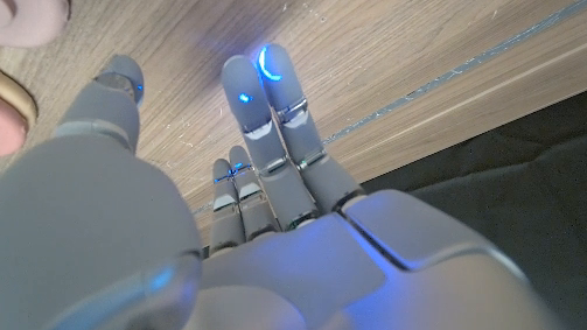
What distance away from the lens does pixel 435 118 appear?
445 millimetres

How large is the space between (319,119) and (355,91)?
0.181 feet

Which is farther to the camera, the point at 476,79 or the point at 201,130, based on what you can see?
the point at 476,79

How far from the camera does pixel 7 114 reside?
0.565ft

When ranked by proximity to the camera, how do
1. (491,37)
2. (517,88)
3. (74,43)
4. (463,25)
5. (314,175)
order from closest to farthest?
(314,175)
(74,43)
(463,25)
(491,37)
(517,88)

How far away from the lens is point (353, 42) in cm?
26.0

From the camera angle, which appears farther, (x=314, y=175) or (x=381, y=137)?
(x=381, y=137)

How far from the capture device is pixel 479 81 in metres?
0.38

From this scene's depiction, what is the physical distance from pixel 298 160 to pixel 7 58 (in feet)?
0.76

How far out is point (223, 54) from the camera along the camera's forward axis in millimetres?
226

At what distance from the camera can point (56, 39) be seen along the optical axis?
169mm

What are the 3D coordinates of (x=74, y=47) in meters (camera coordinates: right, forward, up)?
(-0.167, 0.178, 0.083)

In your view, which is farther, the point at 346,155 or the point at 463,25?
the point at 346,155

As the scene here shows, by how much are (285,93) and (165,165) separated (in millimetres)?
298

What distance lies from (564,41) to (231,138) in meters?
0.41

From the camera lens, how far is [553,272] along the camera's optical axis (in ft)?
1.48

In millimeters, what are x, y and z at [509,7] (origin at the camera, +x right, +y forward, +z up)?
(198, 282, 135)

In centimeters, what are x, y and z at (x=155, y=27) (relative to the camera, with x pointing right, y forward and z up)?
(-10.5, 18.7, 9.6)

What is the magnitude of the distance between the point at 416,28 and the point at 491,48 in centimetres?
12.0

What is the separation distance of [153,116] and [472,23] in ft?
1.08

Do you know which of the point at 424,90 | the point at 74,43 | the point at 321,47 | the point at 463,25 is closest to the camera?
the point at 74,43

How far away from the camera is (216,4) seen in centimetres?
18.8

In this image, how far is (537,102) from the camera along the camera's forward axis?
1.616 feet
